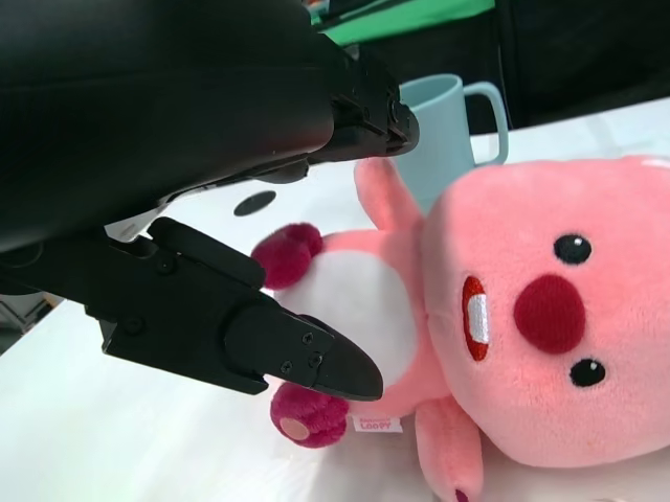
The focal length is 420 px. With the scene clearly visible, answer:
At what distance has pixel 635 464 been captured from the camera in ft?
0.497

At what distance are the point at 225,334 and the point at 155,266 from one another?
0.070 feet

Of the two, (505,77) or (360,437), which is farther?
(505,77)

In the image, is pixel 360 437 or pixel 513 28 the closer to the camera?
pixel 360 437

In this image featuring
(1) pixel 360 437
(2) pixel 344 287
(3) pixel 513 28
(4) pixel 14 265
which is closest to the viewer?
(4) pixel 14 265

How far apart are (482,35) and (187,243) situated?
805mm

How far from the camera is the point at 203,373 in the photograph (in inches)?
3.47

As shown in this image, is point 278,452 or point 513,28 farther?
point 513,28

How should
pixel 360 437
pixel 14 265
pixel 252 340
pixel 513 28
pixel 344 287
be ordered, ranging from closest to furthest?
pixel 14 265 → pixel 252 340 → pixel 344 287 → pixel 360 437 → pixel 513 28

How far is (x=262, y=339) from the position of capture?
0.098m

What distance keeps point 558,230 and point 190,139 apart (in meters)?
0.103

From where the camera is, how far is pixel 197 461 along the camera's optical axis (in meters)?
0.203

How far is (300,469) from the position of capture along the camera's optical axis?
184 mm

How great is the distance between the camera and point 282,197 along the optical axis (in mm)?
463

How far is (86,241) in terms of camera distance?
0.075 meters

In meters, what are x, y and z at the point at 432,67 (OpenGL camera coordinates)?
(0.178, 0.355, -0.797)

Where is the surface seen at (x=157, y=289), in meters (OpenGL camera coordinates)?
(-0.037, -0.008, -0.082)

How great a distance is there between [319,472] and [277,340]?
110mm

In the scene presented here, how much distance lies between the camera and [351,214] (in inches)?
14.70

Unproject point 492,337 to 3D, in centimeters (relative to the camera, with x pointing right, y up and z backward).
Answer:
(4.3, -2.5, -11.7)

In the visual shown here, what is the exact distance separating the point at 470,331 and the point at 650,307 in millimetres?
46

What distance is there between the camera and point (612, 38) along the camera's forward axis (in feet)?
2.213
